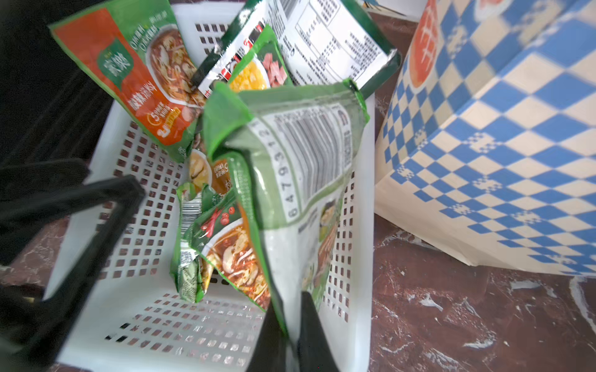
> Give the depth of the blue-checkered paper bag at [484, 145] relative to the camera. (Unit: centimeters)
around 11 centimeters
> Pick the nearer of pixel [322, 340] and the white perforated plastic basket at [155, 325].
pixel [322, 340]
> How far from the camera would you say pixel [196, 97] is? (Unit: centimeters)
around 28 centimeters
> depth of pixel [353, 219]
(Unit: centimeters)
around 19 centimeters
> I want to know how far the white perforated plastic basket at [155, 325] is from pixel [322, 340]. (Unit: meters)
around 0.21 meters
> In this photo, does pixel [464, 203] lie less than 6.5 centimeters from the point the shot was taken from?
no
